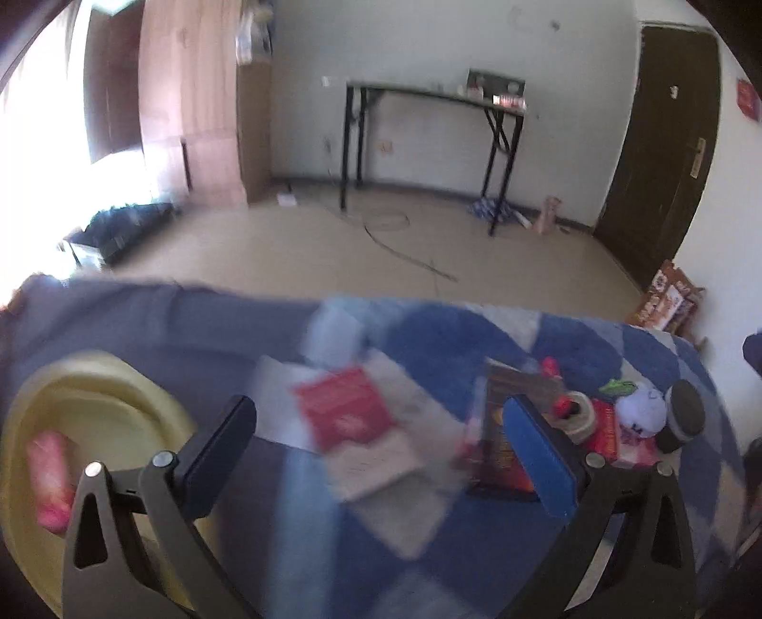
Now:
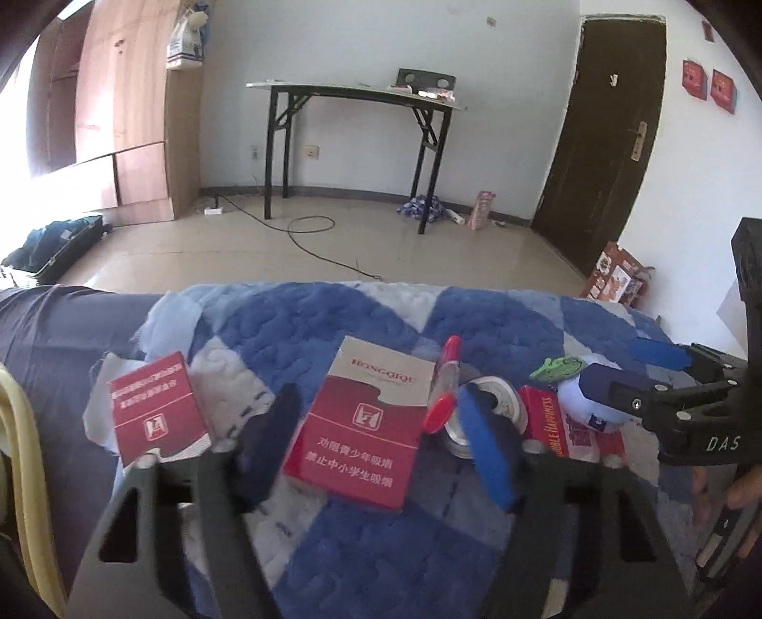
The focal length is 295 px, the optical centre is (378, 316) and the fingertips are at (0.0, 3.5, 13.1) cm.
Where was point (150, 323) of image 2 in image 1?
[312, 334]
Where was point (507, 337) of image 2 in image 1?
[584, 359]
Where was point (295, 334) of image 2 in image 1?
[438, 349]
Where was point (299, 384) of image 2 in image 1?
[447, 390]
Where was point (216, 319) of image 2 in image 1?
[378, 336]
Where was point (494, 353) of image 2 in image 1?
[575, 371]
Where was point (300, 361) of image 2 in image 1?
[446, 371]
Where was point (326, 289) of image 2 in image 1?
[459, 312]
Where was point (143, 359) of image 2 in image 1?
[305, 363]
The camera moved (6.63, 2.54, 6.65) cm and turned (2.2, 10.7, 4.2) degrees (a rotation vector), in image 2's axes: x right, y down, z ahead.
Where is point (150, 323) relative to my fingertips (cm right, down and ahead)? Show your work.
Same point in image 1: (312, 334)
Lens distortion: too large to triangulate
Depth ≈ 17.4 cm
Right of the camera ≈ -17.3 cm
Down from the camera ≈ 0.5 cm
From the fingertips = (right, down, depth) − fingertips = (-17.3, 0.5, 17.4) − (0.0, 3.5, 13.1) = (-17.3, -3.0, 4.3) cm
Would closing now pinch that exact spot? no
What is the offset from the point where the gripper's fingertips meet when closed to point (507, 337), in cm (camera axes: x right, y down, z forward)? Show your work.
Same point in image 1: (584, 359)
Lens distortion: too large to triangulate
Depth ≈ 22.5 cm
Right of the camera ≈ 10.6 cm
Down from the camera ≈ 1.7 cm
From the fingertips = (right, down, depth) − fingertips = (10.6, 1.7, 22.5) − (0.0, 3.5, 13.1) = (10.6, -1.8, 9.4) cm
Would closing now pinch that exact spot? no
